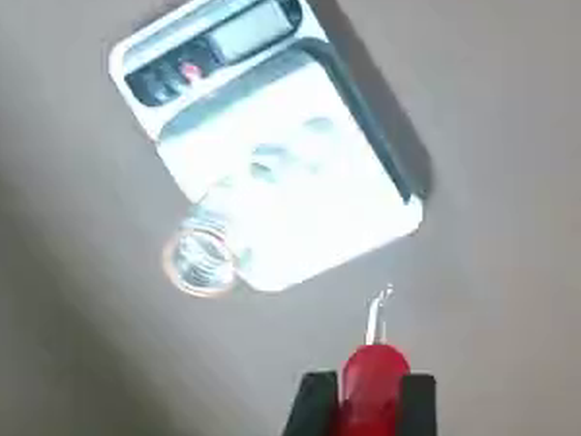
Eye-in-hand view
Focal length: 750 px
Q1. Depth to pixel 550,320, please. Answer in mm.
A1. About 536mm

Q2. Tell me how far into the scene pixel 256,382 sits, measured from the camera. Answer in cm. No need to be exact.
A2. About 63cm

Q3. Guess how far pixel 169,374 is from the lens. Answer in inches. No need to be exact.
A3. About 26in

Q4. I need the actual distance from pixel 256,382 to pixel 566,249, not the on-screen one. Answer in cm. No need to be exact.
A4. About 27cm

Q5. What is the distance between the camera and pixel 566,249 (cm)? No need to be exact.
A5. About 51cm

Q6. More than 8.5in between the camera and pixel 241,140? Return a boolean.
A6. True

